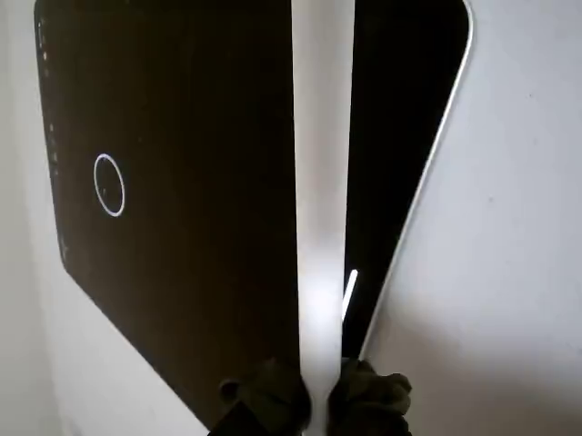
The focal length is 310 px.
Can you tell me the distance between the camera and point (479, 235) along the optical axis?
0.247 feet

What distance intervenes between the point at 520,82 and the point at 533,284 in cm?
4.3

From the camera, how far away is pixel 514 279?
7.2cm

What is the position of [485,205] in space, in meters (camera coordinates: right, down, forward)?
(0.051, -0.008, 0.073)

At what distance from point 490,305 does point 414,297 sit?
1.8 cm

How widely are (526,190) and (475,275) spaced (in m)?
0.022

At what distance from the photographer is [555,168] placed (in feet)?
0.209

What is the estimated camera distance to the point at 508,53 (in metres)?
0.064

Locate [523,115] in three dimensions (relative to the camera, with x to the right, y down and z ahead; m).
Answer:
(0.054, -0.026, 0.065)

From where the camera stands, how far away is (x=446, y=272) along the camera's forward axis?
3.21 inches

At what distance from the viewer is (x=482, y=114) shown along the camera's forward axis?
70mm

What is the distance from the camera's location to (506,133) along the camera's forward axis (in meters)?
0.068

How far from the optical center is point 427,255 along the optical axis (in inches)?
3.31

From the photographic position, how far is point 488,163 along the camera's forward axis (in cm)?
7.1

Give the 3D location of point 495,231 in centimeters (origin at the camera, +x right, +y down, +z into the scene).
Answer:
(5.3, -0.2, 7.3)

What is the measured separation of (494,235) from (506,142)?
0.82 inches
